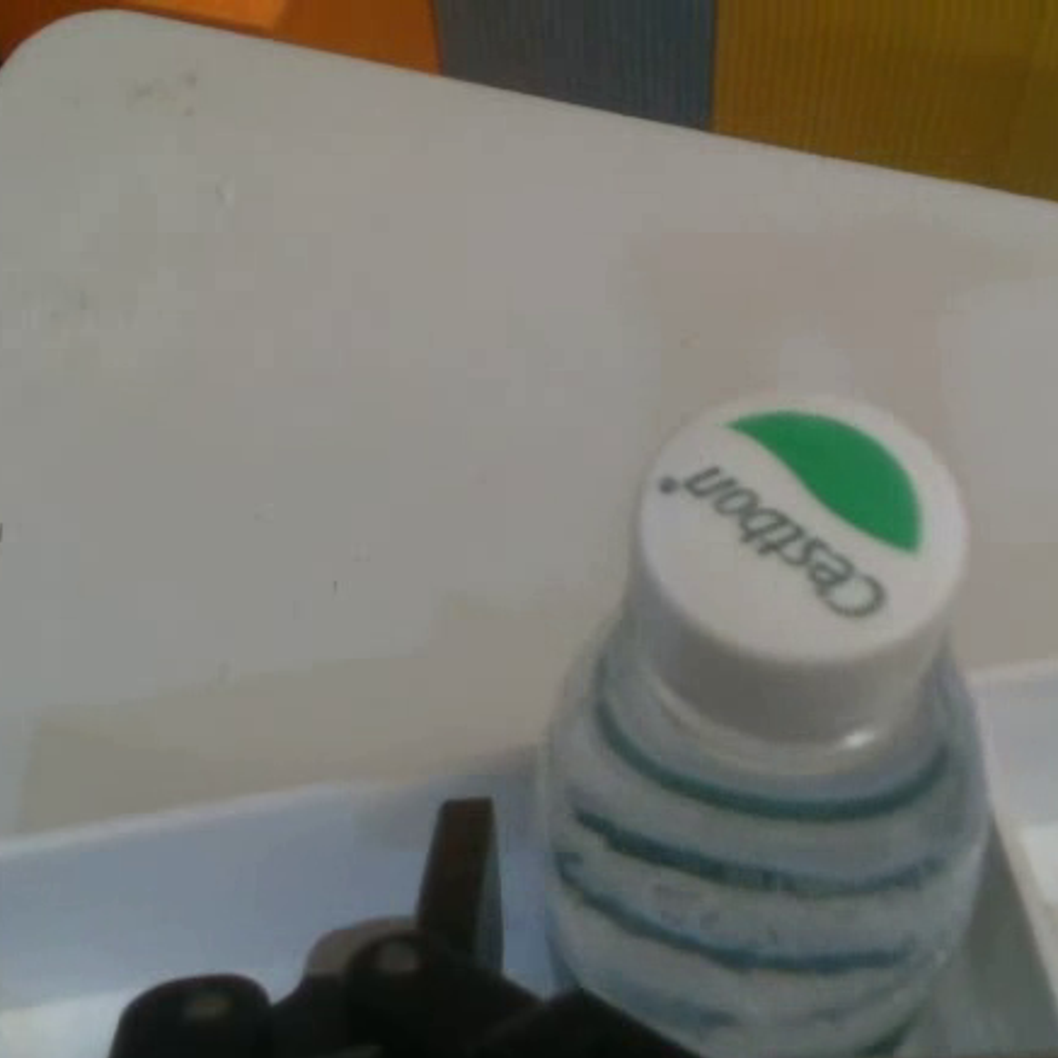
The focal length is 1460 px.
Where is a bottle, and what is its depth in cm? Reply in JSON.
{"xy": [763, 788], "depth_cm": 15.7}
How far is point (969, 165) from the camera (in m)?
0.68
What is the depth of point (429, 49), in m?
0.78
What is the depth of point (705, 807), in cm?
16.3
